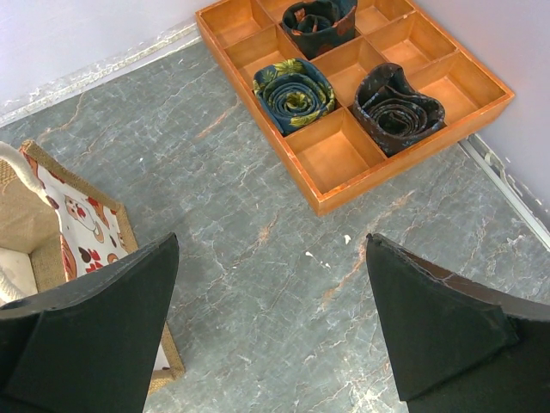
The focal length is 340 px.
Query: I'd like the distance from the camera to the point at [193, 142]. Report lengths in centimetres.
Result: 45.2 centimetres
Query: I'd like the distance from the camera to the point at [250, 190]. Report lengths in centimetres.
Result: 41.8 centimetres
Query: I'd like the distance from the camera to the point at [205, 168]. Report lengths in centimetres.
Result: 43.5 centimetres
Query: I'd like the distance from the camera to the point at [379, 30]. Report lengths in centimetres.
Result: 43.8 centimetres
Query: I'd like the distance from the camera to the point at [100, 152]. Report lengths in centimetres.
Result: 46.0 centimetres
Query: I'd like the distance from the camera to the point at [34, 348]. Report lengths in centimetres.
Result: 6.6 centimetres
